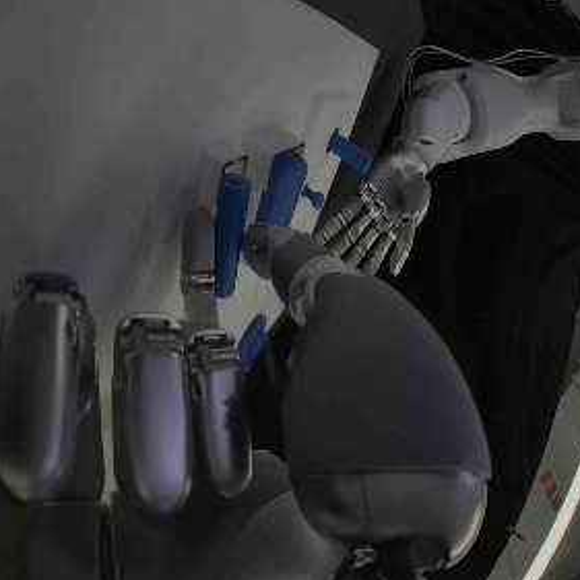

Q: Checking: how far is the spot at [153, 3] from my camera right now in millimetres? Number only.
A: 68
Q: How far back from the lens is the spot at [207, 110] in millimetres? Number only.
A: 120
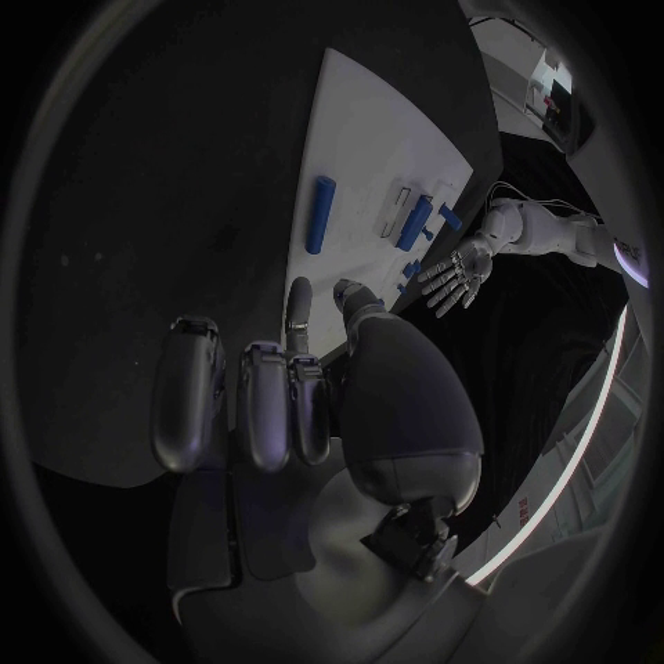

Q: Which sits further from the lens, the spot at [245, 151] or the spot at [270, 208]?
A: spot at [270, 208]
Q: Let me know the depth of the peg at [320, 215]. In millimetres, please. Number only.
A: 127
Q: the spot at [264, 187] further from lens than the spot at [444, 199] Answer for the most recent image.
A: Nope
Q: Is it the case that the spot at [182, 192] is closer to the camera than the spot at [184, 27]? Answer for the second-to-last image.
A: Nope
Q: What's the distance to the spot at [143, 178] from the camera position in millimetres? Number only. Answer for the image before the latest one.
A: 107
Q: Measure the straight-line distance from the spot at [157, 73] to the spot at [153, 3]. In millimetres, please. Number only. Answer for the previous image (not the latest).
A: 22
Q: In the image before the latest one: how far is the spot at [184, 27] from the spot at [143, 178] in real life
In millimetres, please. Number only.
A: 54
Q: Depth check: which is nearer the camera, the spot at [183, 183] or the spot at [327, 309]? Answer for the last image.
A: spot at [183, 183]
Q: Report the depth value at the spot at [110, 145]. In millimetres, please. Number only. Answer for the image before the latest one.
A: 84
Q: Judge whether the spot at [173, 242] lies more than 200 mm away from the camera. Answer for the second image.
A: Nope
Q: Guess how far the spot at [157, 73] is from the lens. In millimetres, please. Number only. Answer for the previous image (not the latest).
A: 86
